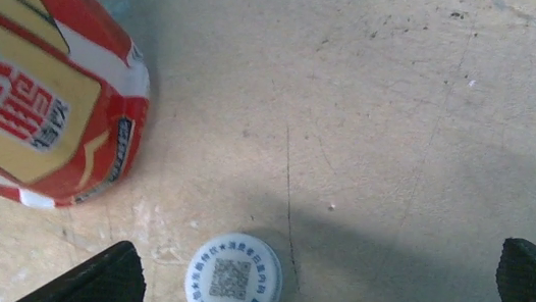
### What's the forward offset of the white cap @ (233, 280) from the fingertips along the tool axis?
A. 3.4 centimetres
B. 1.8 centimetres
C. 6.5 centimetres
B

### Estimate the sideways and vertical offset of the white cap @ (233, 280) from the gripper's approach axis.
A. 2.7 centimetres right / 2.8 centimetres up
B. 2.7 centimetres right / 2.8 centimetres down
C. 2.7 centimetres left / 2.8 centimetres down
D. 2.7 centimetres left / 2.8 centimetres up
C

